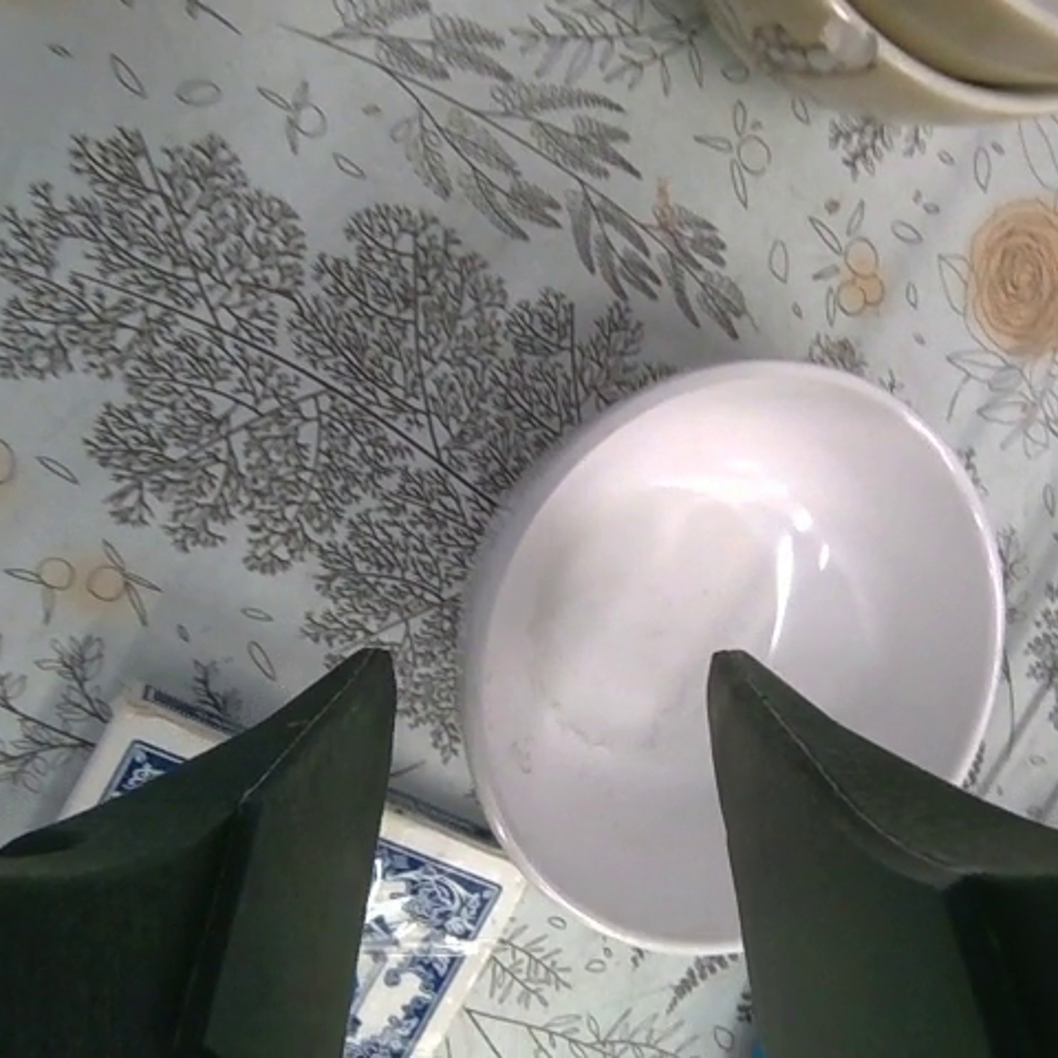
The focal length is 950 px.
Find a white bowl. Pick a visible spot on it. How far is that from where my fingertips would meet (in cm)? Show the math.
Where the fingertips would meet: pixel (557, 658), depth ≈ 14.9 cm
White bowl: pixel (750, 519), depth ≈ 20.8 cm
Forward = object depth - fingertip depth = 20.8 - 14.9 = 5.9 cm
Right of the fingertips ≈ 4.1 cm
Down from the fingertips ≈ -2.3 cm
Total distance = sqrt(forward^2 + right^2 + down^2) = sqrt(5.9^2 + 4.1^2 + (-2.3)^2) = 7.5 cm
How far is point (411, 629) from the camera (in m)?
0.202
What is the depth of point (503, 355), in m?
0.201
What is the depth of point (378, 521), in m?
0.197
